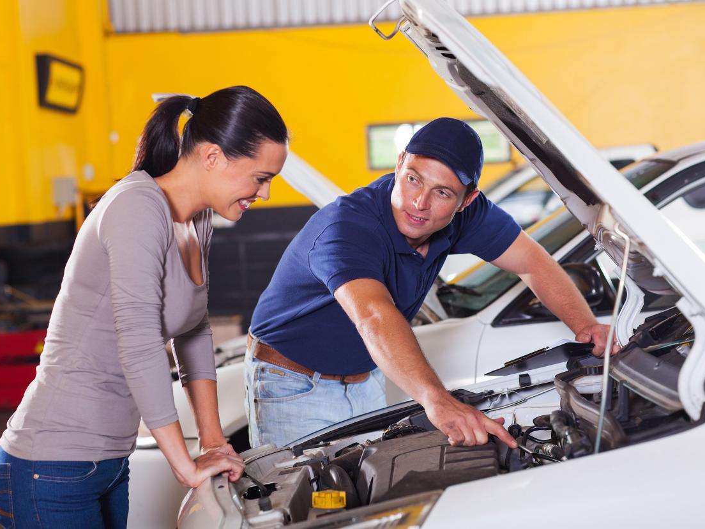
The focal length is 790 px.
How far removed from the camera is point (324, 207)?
8.16ft

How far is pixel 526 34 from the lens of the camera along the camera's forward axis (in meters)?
10.7

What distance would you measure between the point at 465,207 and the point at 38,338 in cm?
465

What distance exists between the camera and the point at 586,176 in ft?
4.89

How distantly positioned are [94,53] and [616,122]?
723 centimetres

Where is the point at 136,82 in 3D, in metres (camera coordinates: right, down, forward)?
(-3.03, -2.57, 11.14)

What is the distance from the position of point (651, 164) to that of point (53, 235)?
26.2ft

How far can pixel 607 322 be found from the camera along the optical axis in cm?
293

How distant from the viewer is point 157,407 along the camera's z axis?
160cm

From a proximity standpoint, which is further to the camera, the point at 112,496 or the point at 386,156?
the point at 386,156

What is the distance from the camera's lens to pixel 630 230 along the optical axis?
1.49 m

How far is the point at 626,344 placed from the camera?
1958 millimetres

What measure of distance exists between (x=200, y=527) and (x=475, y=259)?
403 cm

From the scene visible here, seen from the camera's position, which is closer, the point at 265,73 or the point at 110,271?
the point at 110,271

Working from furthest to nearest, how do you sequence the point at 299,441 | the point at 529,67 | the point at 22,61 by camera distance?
the point at 529,67
the point at 22,61
the point at 299,441

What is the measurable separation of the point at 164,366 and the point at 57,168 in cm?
894

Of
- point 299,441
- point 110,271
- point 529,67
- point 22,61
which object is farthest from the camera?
point 529,67

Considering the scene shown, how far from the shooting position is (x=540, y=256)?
8.85ft

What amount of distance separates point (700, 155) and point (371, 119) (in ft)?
26.8

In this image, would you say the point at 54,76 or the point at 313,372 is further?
the point at 54,76

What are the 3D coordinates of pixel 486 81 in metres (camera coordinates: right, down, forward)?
(0.26, -0.35, 1.49)

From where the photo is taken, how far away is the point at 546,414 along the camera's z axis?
7.24 feet

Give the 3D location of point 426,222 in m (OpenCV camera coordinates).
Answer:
(0.22, -0.12, 2.30)
